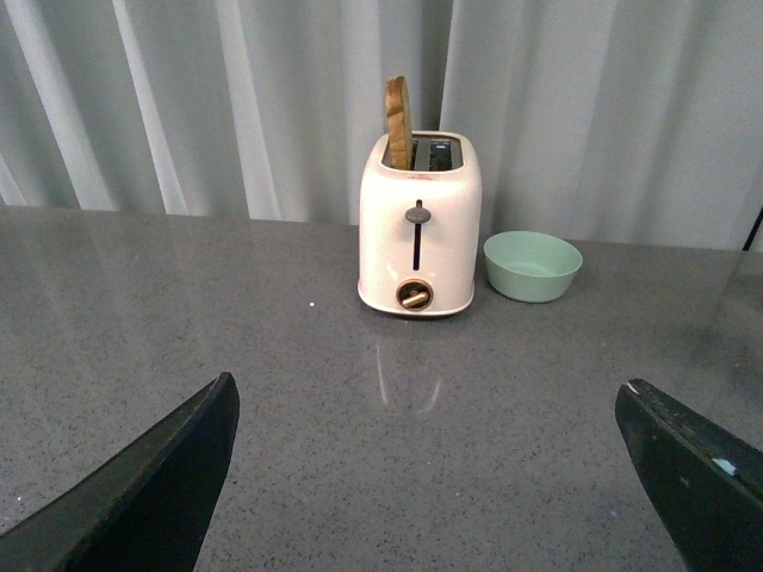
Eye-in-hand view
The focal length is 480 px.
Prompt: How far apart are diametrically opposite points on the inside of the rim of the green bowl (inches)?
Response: 4.5

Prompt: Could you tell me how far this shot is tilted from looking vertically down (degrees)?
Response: 60

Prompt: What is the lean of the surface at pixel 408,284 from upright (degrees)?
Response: 7

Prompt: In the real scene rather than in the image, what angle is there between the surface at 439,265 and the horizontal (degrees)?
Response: 89

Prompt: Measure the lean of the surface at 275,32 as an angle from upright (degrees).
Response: 5

